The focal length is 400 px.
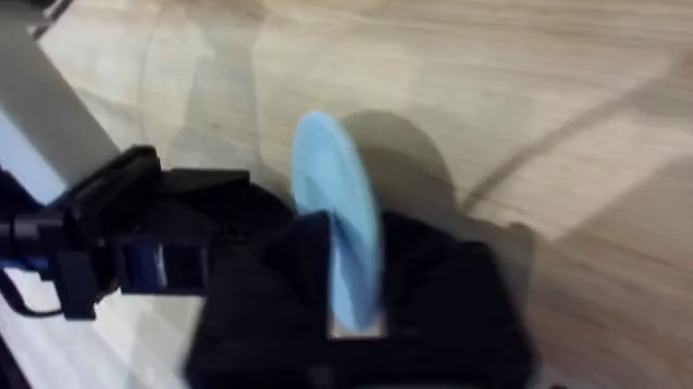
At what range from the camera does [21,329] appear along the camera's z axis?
2.233ft

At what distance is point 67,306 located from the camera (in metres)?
0.20

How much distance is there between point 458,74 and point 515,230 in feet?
0.26

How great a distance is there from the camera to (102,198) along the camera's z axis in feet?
0.66

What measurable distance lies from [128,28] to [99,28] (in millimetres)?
72

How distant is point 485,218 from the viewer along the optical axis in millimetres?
189

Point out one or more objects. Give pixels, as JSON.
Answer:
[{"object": "plate", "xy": [338, 234]}]

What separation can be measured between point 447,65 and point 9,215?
0.24 m

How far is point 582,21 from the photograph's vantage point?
0.16 m

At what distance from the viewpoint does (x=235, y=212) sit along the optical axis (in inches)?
9.48

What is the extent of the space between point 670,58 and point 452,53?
0.09m

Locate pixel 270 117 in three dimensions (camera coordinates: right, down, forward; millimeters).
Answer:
(-53, -54, 278)

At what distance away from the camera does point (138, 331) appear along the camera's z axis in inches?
16.50

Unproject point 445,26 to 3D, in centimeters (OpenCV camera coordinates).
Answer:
(4.9, -8.4, 19.6)

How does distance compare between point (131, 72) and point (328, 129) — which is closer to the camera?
point (328, 129)

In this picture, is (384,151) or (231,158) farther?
(231,158)

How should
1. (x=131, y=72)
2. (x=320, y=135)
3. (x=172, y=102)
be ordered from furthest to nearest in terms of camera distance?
(x=131, y=72)
(x=172, y=102)
(x=320, y=135)

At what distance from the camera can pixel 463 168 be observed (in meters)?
0.19
